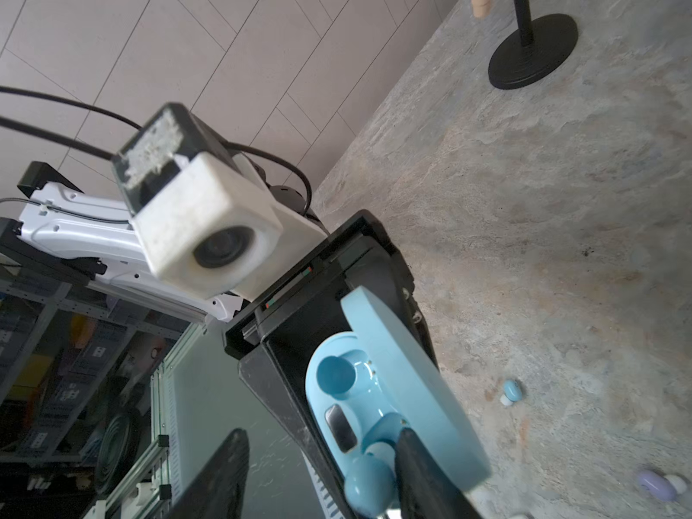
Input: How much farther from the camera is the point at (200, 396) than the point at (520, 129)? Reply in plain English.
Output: The gap is 18.4 cm.
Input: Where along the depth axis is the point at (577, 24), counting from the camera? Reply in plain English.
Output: Close to 48.6 cm.
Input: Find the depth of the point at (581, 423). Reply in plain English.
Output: The camera is 30.2 cm from the point at (581, 423).
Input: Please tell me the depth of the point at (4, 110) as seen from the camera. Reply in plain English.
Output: About 45.5 cm from the camera.
